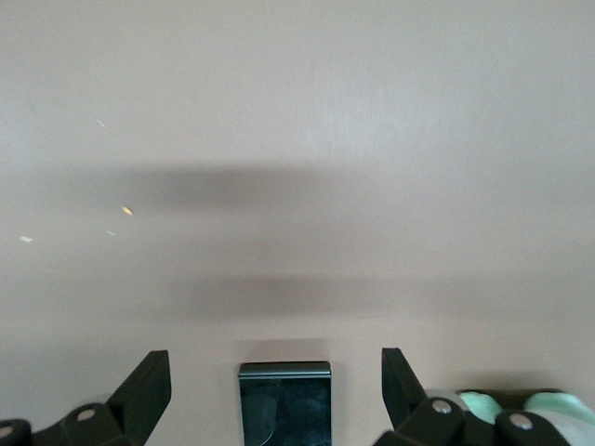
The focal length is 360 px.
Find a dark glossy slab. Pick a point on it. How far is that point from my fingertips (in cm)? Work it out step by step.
Where the fingertips would meet: pixel (276, 355), depth ~ 16.4 cm
Dark glossy slab: pixel (285, 402), depth ~ 27.6 cm
Ahead = object depth - fingertip depth = 27.6 - 16.4 = 11.2 cm
Right of the fingertips ~ 0.0 cm
Down from the fingertips ~ 7.8 cm
Distance = sqrt(ahead**2 + right**2 + down**2) = sqrt(11.2**2 + 0.0**2 + 7.8**2) = 13.6 cm
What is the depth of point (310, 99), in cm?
24.1
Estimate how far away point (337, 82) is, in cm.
23.8
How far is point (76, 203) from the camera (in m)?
0.26
